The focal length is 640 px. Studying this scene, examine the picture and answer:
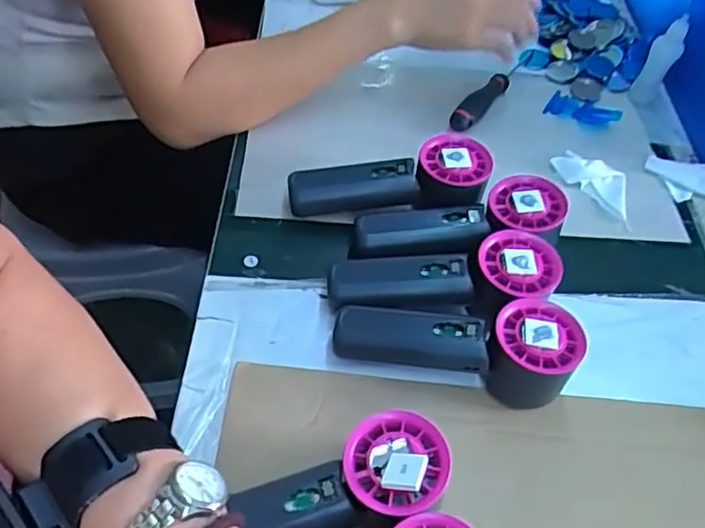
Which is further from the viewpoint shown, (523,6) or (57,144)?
(57,144)

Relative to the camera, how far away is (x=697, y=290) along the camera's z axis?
19.93 inches

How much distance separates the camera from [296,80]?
529mm

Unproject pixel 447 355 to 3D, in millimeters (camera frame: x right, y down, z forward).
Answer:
(62, 59, 414)

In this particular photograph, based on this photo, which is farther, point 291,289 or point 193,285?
point 193,285

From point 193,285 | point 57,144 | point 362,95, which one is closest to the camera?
point 362,95

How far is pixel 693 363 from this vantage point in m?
0.462

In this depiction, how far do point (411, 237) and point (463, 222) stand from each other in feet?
0.138

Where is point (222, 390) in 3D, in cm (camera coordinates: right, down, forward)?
(-8.6, 8.3, 42.0)

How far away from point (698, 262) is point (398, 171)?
0.260m

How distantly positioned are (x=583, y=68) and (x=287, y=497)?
537 millimetres

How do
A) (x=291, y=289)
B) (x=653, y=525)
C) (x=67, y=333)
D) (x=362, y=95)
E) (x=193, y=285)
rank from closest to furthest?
(x=67, y=333) → (x=653, y=525) → (x=291, y=289) → (x=362, y=95) → (x=193, y=285)

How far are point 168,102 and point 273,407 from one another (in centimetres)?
29.3

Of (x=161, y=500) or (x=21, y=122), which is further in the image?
(x=21, y=122)

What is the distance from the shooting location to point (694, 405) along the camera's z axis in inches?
17.44

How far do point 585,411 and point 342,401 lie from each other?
0.541 feet

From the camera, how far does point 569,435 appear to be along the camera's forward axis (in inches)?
16.60

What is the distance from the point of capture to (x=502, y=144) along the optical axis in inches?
23.42

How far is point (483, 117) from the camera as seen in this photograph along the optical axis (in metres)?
0.610

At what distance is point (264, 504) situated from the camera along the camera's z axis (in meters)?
0.346

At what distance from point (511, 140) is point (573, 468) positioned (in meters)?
0.313

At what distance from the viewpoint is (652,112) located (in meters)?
0.651

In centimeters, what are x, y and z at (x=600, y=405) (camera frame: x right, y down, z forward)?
(16.9, 9.7, 43.5)
